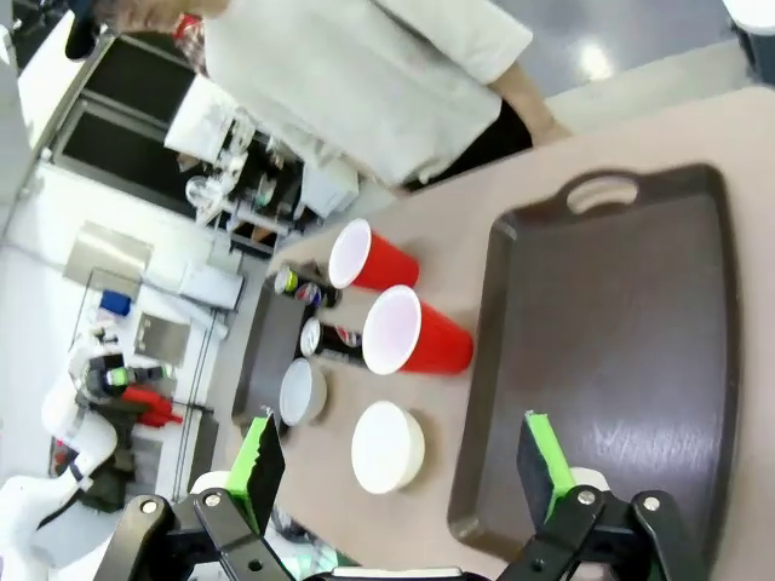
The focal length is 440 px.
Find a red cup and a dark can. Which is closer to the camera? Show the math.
Red cup: pixel (407, 335), depth ≈ 49.7 cm
Dark can: pixel (337, 344), depth ≈ 60.9 cm
Depths: 49.7 < 60.9
Closer to the camera: red cup
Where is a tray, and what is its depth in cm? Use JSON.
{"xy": [609, 321], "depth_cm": 38.8}
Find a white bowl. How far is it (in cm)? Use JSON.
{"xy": [389, 441], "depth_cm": 52.2}
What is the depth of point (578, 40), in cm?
154.6
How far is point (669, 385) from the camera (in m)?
0.322
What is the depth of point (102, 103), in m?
3.899
